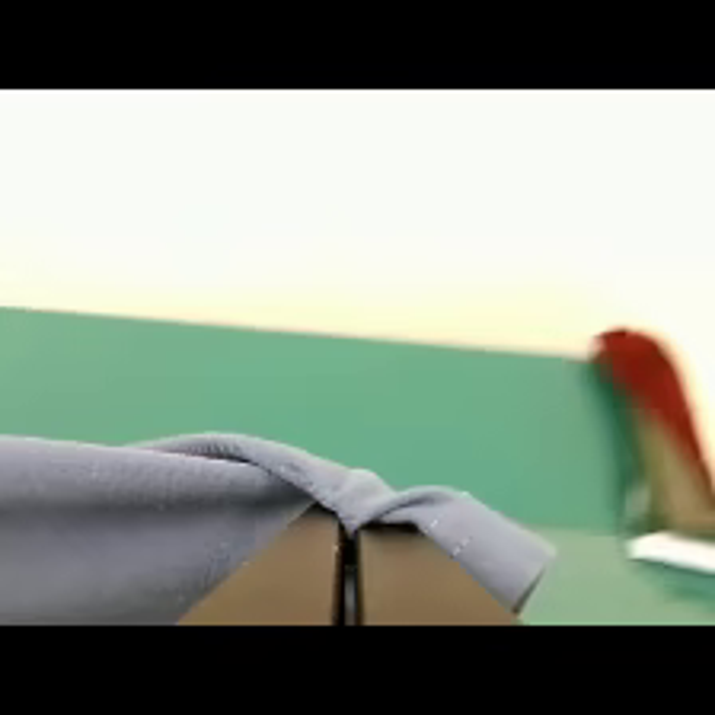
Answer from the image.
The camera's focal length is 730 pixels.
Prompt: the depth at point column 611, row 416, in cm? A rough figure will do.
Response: 84 centimeters.

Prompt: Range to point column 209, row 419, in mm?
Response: 755 millimeters.

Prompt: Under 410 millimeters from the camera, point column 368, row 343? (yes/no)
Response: No.

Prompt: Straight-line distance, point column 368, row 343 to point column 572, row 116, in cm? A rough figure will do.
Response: 34 centimeters.

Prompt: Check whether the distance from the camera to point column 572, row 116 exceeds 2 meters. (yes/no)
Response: No.

